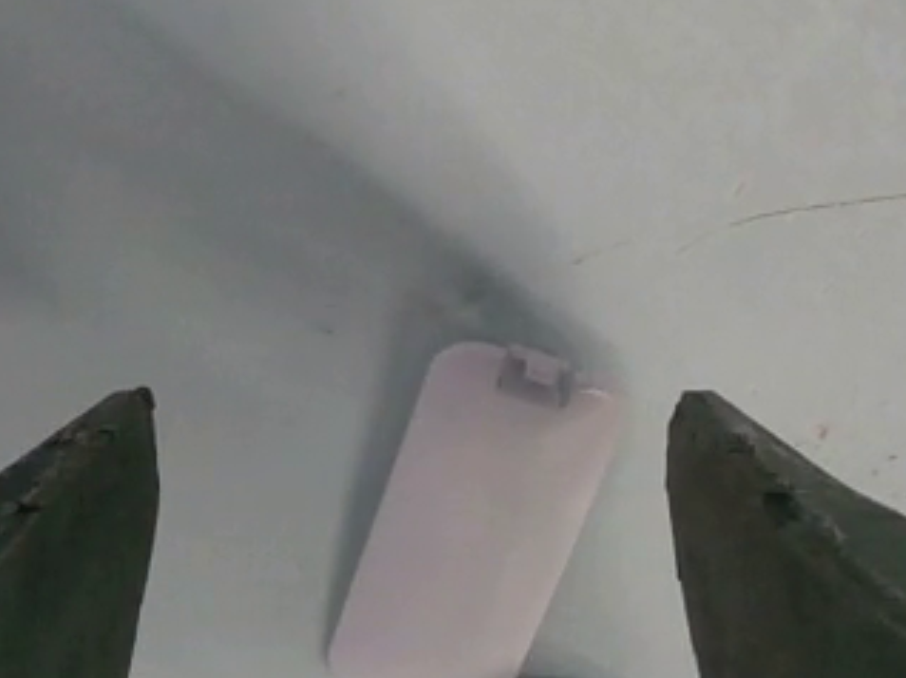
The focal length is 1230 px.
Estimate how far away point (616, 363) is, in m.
0.167
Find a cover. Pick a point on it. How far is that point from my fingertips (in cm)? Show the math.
Where the fingertips would meet: at (414, 421), depth ≈ 14.9 cm
Cover: at (474, 534), depth ≈ 17.5 cm
Ahead = object depth − fingertip depth = 17.5 − 14.9 = 2.6 cm
Right of the fingertips ≈ 0.8 cm
Down from the fingertips ≈ 1.9 cm
Distance = √(ahead² + right² + down²) = √(2.6² + 0.8² + 1.9²) = 3.3 cm
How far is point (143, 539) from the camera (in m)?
0.140
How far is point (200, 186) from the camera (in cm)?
15.9
